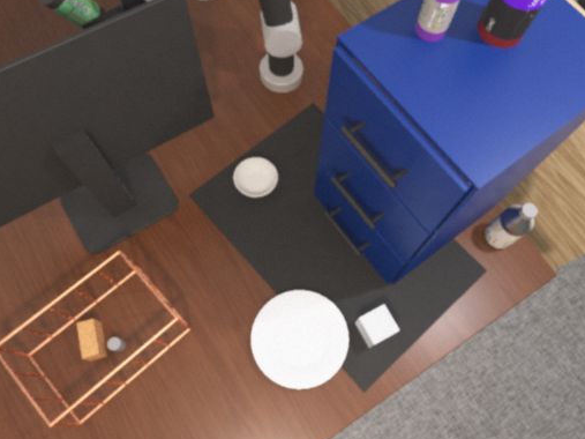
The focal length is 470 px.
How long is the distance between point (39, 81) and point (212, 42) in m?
0.624

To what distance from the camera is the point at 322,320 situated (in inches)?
38.27

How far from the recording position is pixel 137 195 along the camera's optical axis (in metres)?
1.069

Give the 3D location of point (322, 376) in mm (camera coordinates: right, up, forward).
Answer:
(60, -311, 923)

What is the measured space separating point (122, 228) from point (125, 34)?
0.454m

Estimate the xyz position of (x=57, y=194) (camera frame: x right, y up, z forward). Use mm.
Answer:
(-447, 46, 920)

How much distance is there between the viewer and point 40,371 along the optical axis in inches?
36.56

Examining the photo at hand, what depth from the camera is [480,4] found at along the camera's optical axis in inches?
26.48

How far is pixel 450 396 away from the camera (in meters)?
1.669

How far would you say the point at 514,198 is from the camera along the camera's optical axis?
1333 millimetres

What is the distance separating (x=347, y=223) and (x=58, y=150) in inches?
21.76

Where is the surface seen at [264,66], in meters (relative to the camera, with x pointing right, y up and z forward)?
(-0.066, 0.372, 1.175)

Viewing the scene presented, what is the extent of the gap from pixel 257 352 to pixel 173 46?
0.579 meters

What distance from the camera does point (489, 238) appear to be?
1.024 meters

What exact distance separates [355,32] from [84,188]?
0.716 meters

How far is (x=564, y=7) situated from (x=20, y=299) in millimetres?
1103

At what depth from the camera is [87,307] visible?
97.6 centimetres

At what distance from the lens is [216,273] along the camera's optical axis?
3.331 ft
